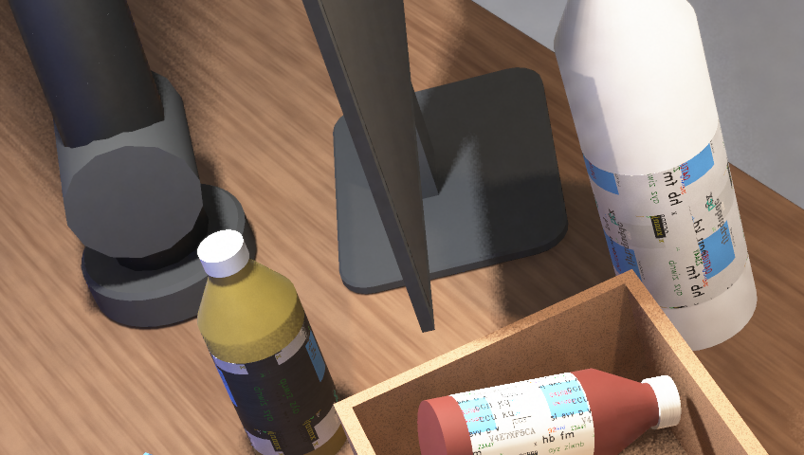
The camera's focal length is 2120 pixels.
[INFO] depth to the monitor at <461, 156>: 1.60 meters
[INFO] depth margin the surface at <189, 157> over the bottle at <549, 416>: 0.31 meters
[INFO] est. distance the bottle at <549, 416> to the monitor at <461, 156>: 0.44 meters
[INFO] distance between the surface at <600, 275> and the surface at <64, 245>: 0.45 meters
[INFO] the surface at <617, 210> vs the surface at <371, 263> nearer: the surface at <617, 210>
